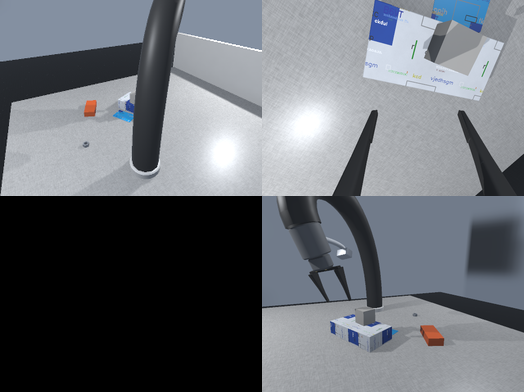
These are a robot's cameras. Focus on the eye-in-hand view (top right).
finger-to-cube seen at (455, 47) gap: 3.1 inches
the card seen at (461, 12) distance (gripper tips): 7.1 inches
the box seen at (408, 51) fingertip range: 3.5 inches
